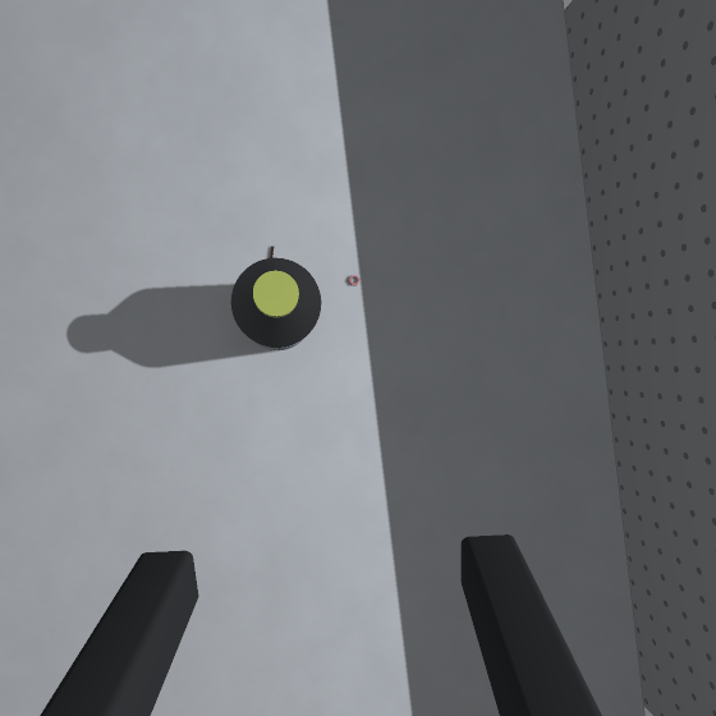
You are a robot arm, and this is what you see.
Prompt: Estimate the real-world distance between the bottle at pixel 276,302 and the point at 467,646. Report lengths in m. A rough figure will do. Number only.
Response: 0.43

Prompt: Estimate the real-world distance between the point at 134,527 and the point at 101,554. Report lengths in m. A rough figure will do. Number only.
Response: 0.04

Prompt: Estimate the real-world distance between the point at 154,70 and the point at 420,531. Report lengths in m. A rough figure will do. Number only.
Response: 0.52

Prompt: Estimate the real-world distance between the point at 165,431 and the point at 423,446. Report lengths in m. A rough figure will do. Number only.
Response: 0.26

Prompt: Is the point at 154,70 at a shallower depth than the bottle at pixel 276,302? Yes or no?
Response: No.

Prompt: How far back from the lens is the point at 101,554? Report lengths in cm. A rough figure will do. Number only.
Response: 53

